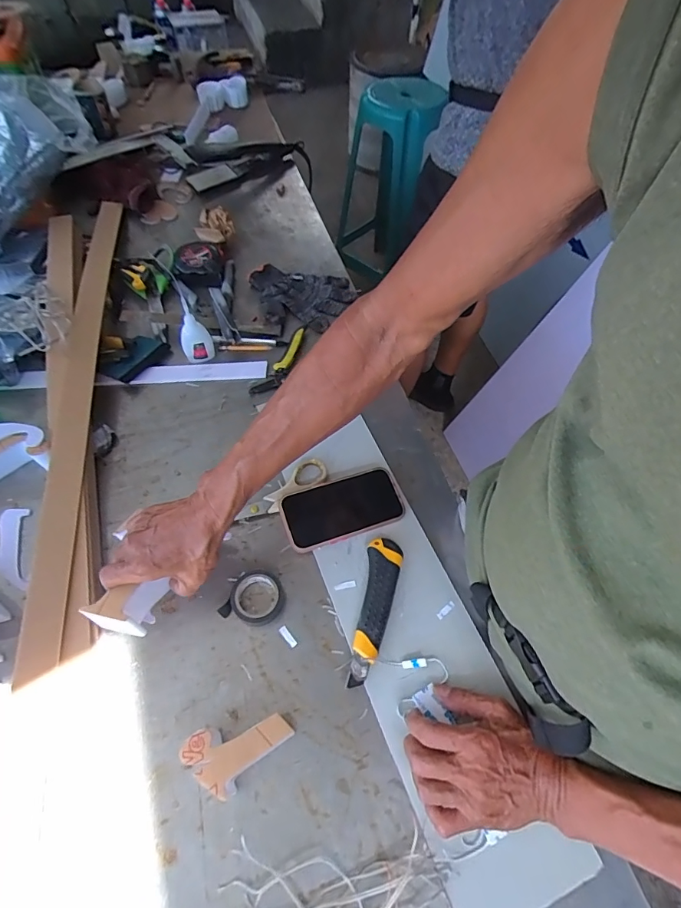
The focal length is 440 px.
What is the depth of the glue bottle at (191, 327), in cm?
66.2
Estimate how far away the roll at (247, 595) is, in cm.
50.1
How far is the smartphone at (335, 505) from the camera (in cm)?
55.9
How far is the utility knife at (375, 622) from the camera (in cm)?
50.1
